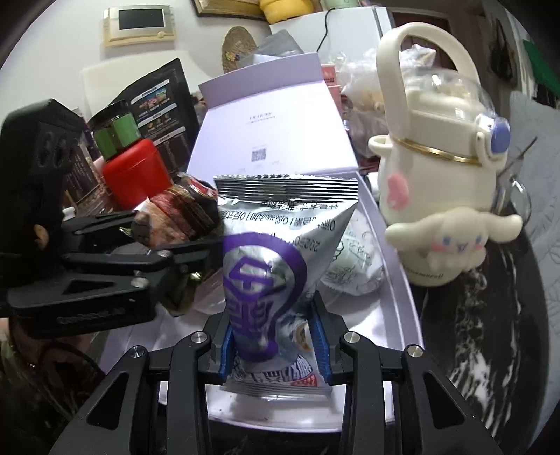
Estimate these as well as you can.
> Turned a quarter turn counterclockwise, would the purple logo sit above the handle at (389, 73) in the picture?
no
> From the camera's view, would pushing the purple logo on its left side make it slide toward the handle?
yes
